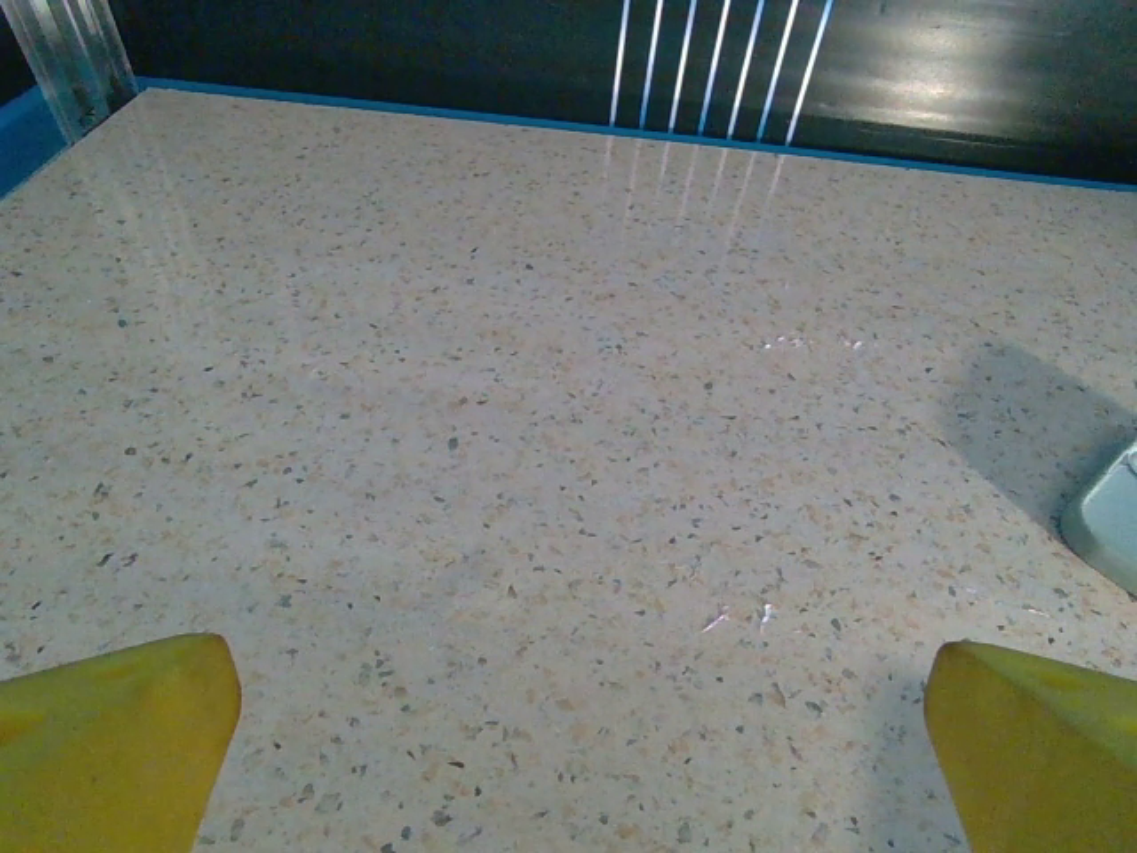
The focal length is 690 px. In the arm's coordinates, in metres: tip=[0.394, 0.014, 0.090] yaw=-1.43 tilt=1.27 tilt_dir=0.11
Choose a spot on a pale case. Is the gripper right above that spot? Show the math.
Pale case: pixel (1111, 516)
Spot straight below the gripper: (542, 844)
Error right in the picture ≈ 0.180 m
Error up in the picture ≈ 0.097 m
Picture right, in the arm's axes = (cos(yaw), sin(yaw)) = (cos(-1.43), sin(-1.43)) = (0.140, -0.990)
Picture up, in the arm's axes = (-sin(yaw), cos(yaw)) = (0.990, 0.140)
Move = error right · picture right + error up · picture up = 0.180 · (0.140, -0.990) + 0.097 · (0.990, 0.140) = (0.121, -0.165) m
Target = tip + move = (0.394, 0.014) + (0.121, -0.165) = (0.515, -0.151) m
Distance to move = √(0.121² + (-0.165)²) = 0.205 m
Lined up (within 0.02 m)? 0.205 ≥ 0.02, so no
